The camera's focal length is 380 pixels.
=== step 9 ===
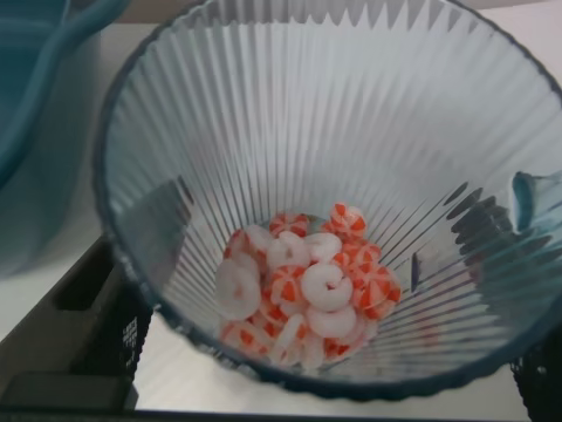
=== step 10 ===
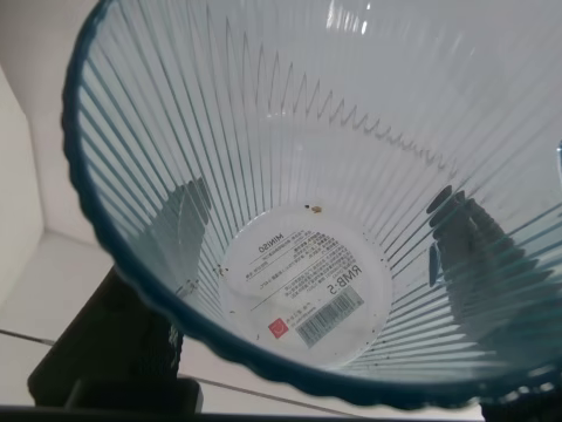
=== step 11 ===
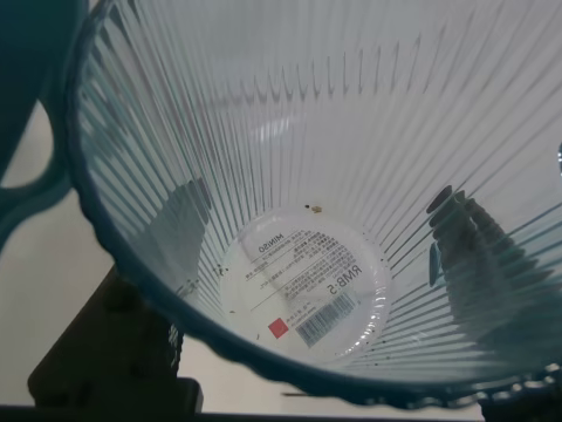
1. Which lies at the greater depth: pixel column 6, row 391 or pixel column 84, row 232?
pixel column 84, row 232
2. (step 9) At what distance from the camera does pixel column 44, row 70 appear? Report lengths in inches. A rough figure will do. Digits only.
4
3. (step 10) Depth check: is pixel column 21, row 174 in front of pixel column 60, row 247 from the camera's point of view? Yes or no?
yes
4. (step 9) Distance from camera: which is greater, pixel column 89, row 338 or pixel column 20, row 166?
pixel column 20, row 166
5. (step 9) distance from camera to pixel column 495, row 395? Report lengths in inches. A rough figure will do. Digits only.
6
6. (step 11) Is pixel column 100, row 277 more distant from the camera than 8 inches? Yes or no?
yes
